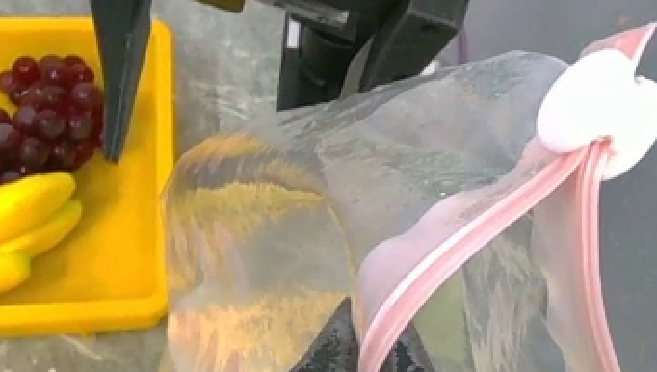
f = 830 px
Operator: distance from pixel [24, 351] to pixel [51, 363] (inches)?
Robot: 0.8 inches
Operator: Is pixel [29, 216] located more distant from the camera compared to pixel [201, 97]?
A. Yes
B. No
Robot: B.
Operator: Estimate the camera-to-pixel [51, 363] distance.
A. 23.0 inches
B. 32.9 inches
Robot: A.
